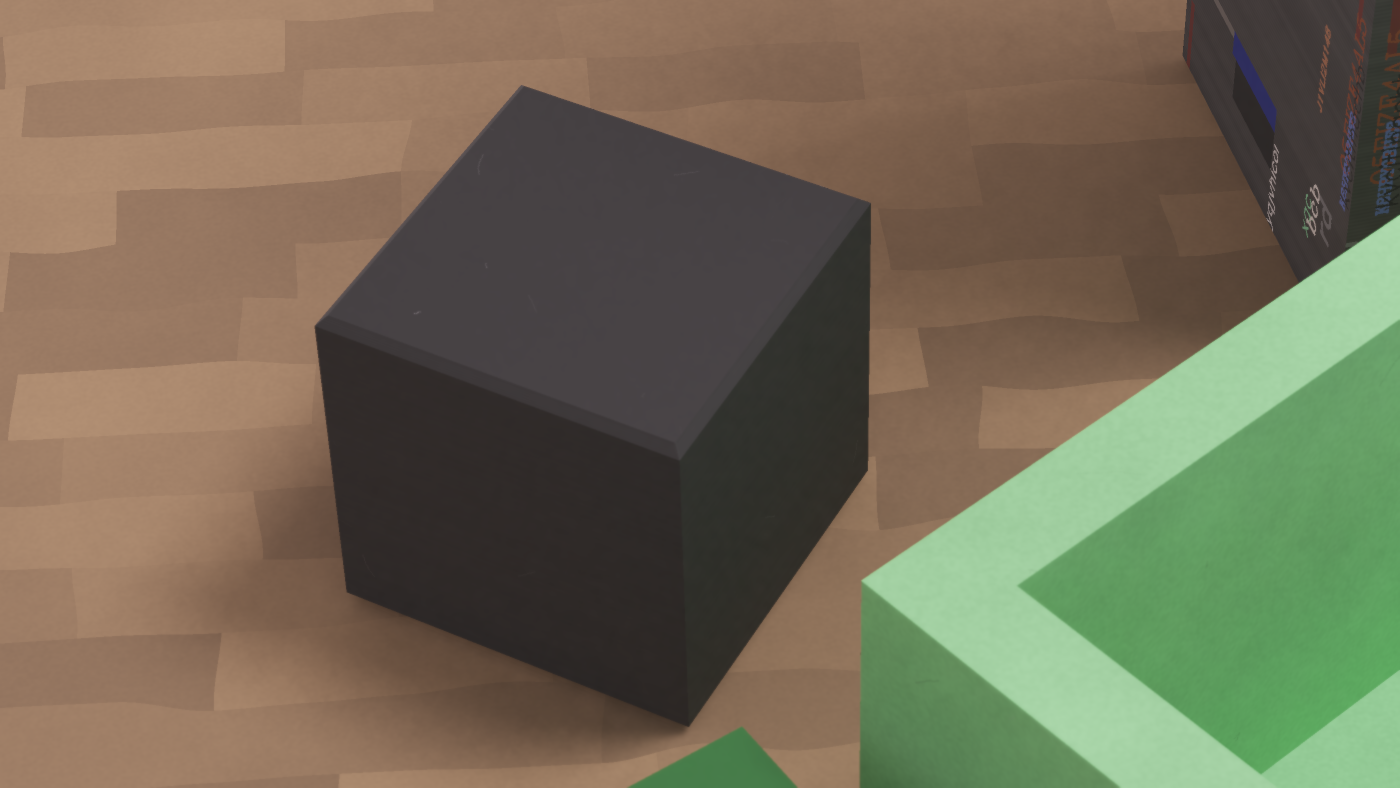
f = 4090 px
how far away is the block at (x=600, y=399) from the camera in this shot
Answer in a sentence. The distance between the lens and the block at (x=600, y=399) is 516 millimetres.
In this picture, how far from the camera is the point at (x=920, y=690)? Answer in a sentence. The estimated depth of the point at (x=920, y=690) from the camera is 466 millimetres.
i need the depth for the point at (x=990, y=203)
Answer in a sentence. The point at (x=990, y=203) sits 621 millimetres from the camera.
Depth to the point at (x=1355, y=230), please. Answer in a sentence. The distance from the camera to the point at (x=1355, y=230) is 579 millimetres.
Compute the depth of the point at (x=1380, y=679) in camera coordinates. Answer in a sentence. Seen from the camera, the point at (x=1380, y=679) lies at a depth of 546 millimetres.
